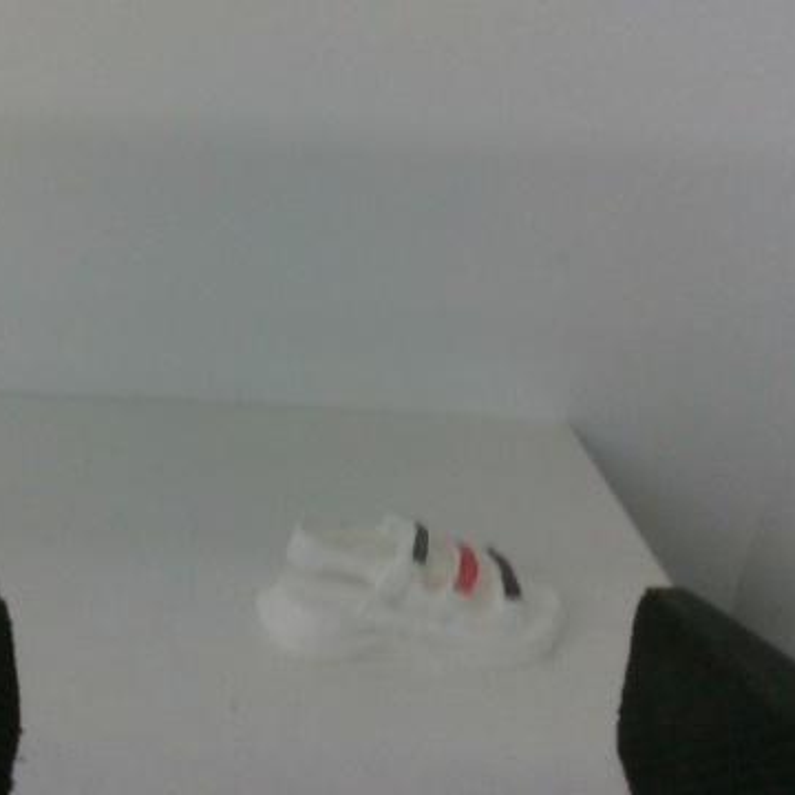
How far laterally do the gripper fingers have to travel to be aligned with the shoe (cm)? Digits only. Use signs: + is right.
5.3
Still short of the shoe after the jaws advance 60 centimetres straight ahead? Return a boolean.
False
